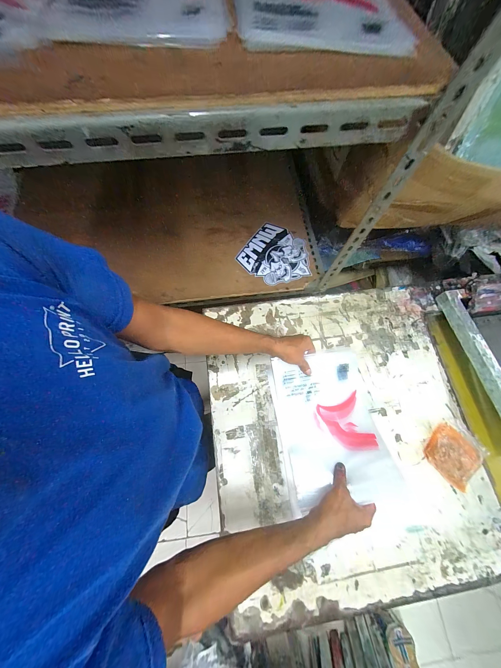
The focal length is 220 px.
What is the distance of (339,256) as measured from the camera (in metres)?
0.503

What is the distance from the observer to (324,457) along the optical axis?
18.21 inches

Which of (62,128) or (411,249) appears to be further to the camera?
(411,249)

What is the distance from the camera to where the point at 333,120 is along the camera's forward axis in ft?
0.835

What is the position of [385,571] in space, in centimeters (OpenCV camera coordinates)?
(28.4, 50.3, 45.5)

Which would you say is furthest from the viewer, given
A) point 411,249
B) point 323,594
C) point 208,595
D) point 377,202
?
point 411,249

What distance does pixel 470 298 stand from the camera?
60.0cm

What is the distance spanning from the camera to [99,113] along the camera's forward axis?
22.3 centimetres

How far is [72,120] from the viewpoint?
224 mm

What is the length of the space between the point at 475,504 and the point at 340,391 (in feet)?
1.266

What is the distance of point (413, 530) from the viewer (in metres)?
0.477

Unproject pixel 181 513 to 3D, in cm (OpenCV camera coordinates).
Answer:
(-34.5, 90.2, 108.1)

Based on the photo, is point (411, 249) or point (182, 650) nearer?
point (411, 249)

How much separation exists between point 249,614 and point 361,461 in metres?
0.372

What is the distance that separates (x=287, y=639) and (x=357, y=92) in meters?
1.759

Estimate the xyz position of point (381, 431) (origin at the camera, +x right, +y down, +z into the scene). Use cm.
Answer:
(32.9, 24.4, 54.1)

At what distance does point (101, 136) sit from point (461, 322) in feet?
2.738

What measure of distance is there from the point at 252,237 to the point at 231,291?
0.633 ft

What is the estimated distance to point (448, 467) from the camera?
0.496 metres

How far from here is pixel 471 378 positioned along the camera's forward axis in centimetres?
63.5

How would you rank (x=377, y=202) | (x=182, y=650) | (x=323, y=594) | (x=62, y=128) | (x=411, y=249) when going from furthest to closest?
(x=182, y=650) → (x=411, y=249) → (x=323, y=594) → (x=377, y=202) → (x=62, y=128)

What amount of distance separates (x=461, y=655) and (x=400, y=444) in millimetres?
1448

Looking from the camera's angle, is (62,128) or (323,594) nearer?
(62,128)
